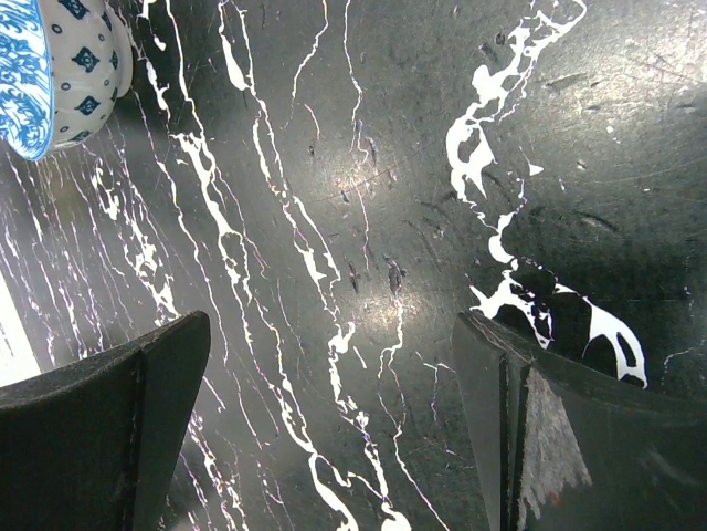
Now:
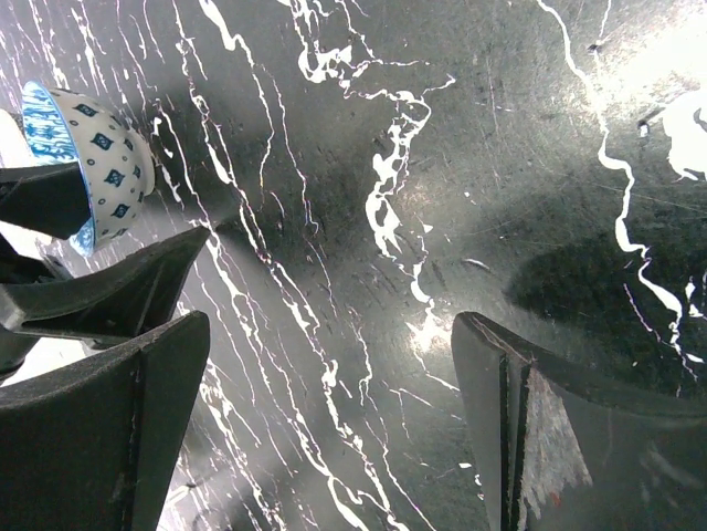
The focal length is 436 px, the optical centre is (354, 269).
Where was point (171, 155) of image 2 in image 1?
[163, 47]
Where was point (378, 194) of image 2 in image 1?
[470, 119]
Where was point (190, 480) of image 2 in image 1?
hidden
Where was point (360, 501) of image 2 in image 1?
[349, 484]
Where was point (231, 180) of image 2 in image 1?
[248, 86]
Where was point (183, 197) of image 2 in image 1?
[172, 104]
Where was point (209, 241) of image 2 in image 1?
[199, 163]
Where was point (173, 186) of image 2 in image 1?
[160, 88]
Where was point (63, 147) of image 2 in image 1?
[8, 14]
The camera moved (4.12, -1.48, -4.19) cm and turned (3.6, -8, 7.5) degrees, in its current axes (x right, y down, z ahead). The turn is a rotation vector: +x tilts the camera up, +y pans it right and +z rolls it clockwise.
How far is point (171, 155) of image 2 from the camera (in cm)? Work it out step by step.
Match in image 1: (163, 47)
Lens distortion: small
With the camera's turn undone = (163, 47) rotated by (-3.6, 8, -7.5) degrees = (213, 111)
Parallax in y = 111 - 155 = -44 px
Pixels from centre = 111 - 269 = -158 px
Depth = (focal length × move down - pixels from centre × move ahead) / parallax = (436 × (-1.48) - (-158) × (-4.19)) / (-44) = (-645.28 - 662.02) / (-44) = -1307.3 / (-44) = 29.7 cm
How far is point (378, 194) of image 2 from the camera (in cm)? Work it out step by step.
Match in image 1: (470, 119)
Lens distortion: small
With the camera's turn undone = (470, 119) rotated by (-3.6, 8, -7.5) degrees = (515, 125)
Parallax in x = 515 - 378 = 137 px
Pixels from centre = 515 - 354 = 161 px
Depth = (focal length × move right - pixels from centre × move ahead) / parallax = (436 × 4.12 - 161 × (-4.19)) / 137 = (1796.32 - (-674.59)) / 137 = 2470.91 / 137 = 18.0 cm
